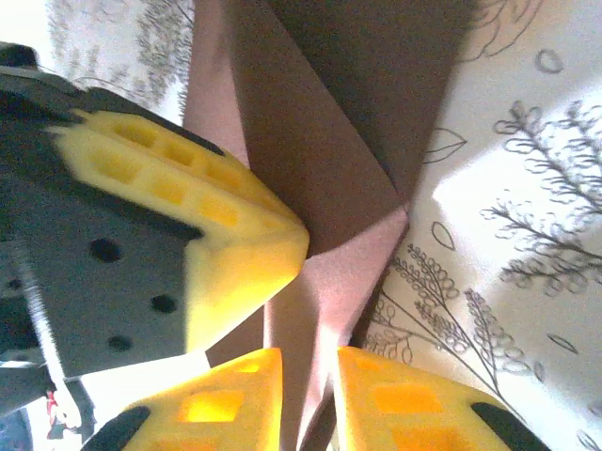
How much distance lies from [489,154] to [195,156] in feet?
0.237

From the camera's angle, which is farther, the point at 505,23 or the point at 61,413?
the point at 61,413

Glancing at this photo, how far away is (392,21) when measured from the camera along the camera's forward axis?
7.9 centimetres

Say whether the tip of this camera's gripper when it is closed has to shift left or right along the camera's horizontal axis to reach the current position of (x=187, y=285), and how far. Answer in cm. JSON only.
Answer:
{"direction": "left", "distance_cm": 2.6}

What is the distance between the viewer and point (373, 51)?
83mm

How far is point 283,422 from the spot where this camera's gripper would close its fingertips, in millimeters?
50

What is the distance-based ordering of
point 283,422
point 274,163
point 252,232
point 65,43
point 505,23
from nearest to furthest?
point 505,23, point 252,232, point 274,163, point 283,422, point 65,43

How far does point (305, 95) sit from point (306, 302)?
0.059 meters

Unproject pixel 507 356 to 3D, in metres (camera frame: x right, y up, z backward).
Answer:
(0.042, -0.027, -0.076)

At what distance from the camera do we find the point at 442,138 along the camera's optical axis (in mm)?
76

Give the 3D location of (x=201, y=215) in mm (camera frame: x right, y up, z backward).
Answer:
(-22, 2, -79)

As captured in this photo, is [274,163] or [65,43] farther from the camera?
[65,43]

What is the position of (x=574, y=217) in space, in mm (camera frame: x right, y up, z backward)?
(47, 1, -64)

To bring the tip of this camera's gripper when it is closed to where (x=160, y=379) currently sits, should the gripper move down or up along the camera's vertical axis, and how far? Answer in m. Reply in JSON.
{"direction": "down", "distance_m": 0.049}

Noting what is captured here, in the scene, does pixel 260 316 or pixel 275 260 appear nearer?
pixel 275 260

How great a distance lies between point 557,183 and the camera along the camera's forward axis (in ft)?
0.211

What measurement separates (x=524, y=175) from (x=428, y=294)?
1.30 inches

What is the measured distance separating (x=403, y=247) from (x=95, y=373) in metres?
0.082

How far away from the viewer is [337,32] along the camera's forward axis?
0.088 m

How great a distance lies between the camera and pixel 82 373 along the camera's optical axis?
3.52 inches

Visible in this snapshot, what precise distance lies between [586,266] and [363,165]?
0.048 metres

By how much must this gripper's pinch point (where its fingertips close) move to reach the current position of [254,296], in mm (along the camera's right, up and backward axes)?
(-14, 17, -1)

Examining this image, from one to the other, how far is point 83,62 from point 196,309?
0.177m

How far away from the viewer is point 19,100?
0.079 metres

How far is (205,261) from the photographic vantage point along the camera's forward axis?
0.247ft

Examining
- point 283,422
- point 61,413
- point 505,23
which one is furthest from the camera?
point 61,413

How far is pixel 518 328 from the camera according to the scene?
2.88 inches
